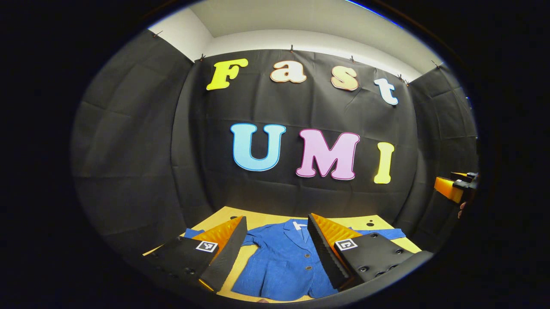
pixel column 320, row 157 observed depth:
75.2 centimeters
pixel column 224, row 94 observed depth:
80.2 centimeters
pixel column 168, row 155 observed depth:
76.2 centimeters
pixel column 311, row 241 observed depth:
53.5 centimeters
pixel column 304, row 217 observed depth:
81.3 centimeters
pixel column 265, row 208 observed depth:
84.8 centimeters
